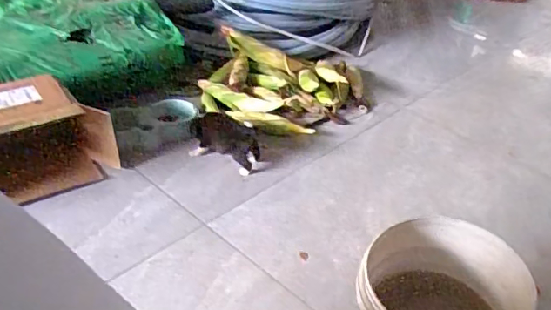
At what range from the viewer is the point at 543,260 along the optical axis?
42.15 inches

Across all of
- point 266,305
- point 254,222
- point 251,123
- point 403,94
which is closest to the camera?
point 266,305

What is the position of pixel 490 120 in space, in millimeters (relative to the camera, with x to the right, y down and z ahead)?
(676, -108, 1564)

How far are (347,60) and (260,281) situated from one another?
39.60 inches

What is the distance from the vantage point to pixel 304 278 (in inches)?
41.66

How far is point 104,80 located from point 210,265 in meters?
0.645

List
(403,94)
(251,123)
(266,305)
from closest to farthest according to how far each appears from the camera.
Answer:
(266,305)
(251,123)
(403,94)

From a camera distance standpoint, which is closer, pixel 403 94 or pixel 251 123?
pixel 251 123

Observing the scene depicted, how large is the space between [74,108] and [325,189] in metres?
0.608

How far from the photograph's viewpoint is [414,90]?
1.672 metres

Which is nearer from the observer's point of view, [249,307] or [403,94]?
[249,307]

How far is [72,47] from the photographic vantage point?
4.676 ft

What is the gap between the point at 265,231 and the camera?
1.176m

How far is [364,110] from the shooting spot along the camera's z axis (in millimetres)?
1612

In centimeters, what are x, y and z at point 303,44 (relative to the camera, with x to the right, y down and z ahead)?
(9.8, -36.6, 175.4)

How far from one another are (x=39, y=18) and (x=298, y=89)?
0.713 m

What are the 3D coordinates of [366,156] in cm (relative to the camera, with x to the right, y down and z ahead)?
(24.4, 0.5, 135.7)

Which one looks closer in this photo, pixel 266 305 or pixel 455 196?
pixel 266 305

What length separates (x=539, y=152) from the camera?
56.77 inches

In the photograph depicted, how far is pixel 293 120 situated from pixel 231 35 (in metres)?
0.344

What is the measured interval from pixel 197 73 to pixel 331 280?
2.626ft

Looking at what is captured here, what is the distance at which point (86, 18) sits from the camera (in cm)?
143.6

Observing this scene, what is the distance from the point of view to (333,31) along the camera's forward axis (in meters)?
1.839
